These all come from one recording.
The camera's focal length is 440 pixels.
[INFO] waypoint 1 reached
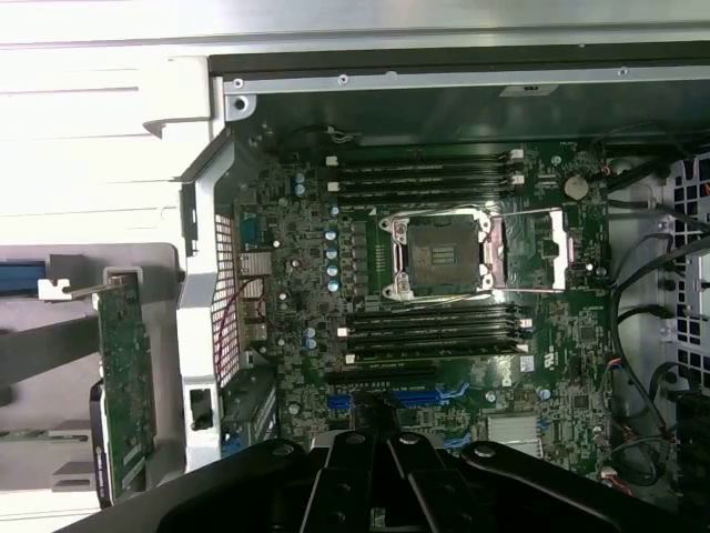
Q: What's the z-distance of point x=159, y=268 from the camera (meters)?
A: 0.361
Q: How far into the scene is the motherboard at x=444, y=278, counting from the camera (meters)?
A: 0.360
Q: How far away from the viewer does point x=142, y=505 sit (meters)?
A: 0.081
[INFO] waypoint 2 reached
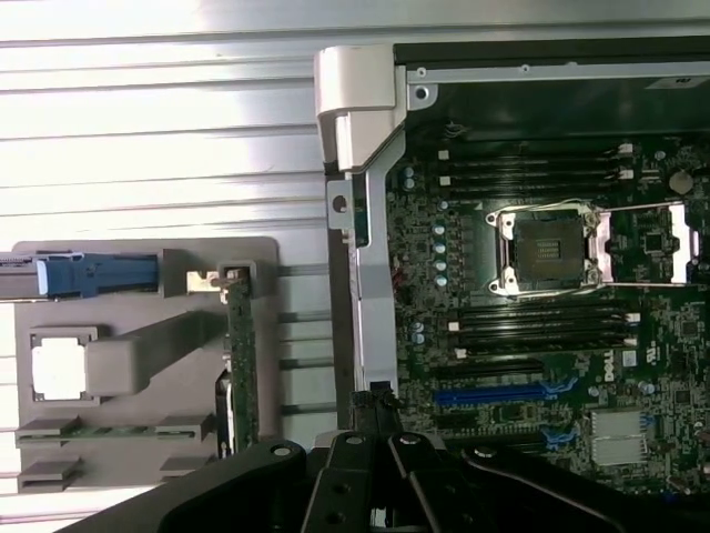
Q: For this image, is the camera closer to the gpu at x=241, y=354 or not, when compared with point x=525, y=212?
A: Yes.
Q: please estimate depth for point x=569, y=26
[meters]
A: 0.367
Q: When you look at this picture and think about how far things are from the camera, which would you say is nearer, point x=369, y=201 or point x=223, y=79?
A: point x=369, y=201
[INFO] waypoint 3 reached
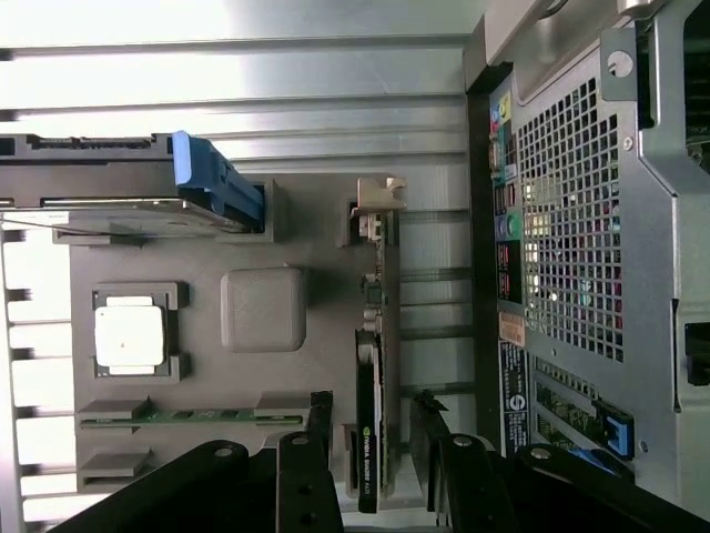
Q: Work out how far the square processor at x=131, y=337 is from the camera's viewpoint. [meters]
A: 0.273
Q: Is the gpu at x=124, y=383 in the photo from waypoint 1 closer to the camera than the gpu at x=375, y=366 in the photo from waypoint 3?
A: No.
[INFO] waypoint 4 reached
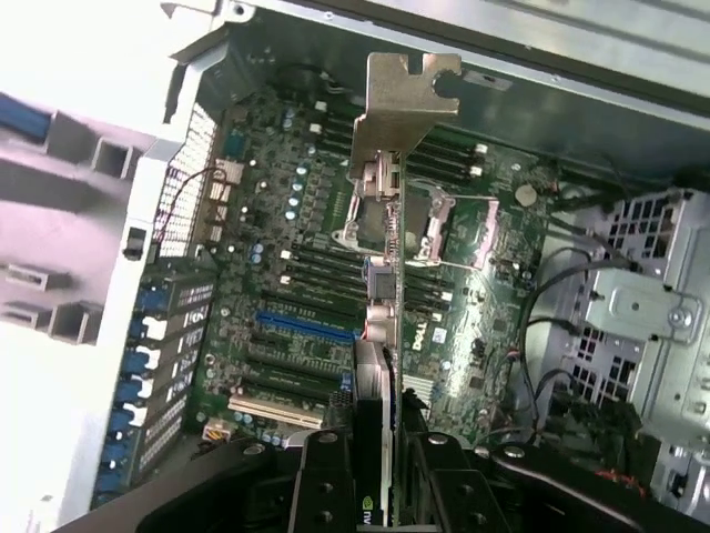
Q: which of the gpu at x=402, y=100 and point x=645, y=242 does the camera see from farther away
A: point x=645, y=242
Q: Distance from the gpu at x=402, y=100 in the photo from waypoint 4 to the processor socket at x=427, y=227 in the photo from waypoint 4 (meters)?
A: 0.302
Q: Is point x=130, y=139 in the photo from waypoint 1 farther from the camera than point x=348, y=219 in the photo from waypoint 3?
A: Yes.
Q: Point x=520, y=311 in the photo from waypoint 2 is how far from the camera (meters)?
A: 0.359
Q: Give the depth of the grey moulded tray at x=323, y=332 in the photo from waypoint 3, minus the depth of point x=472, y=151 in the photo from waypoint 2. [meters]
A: -0.056
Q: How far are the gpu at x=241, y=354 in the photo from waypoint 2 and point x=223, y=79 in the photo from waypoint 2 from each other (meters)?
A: 0.230
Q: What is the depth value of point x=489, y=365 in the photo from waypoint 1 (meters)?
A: 0.365
